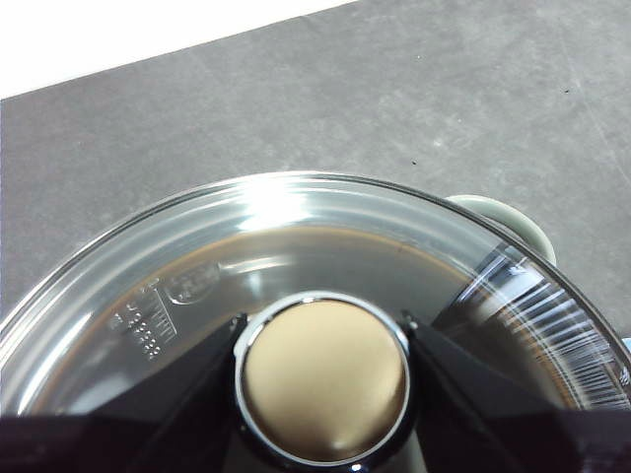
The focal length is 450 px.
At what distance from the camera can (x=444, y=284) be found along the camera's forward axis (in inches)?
6.70

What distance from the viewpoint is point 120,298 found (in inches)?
6.53

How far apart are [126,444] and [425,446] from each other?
69 millimetres

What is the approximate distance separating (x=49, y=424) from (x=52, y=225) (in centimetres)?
38.2

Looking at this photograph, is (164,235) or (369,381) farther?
(164,235)

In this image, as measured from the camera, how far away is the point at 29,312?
15.6cm

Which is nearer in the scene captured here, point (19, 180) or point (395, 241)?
point (395, 241)

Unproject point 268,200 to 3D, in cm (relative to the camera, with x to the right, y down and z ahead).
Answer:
(-2.2, -1.5, 18.4)

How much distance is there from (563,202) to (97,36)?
0.51m

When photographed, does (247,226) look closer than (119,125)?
Yes

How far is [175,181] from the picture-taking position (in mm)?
407

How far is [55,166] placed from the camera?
424 millimetres

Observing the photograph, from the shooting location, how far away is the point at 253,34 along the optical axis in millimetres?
567

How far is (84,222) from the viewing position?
38.1 centimetres

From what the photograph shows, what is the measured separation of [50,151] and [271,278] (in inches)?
14.56

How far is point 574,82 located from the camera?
524 millimetres

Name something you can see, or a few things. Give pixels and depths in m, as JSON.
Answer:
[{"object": "knob", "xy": [324, 378], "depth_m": 0.097}, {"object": "lid", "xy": [297, 227], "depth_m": 0.182}]

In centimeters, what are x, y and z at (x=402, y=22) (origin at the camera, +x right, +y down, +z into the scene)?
(10.7, -28.6, 59.9)
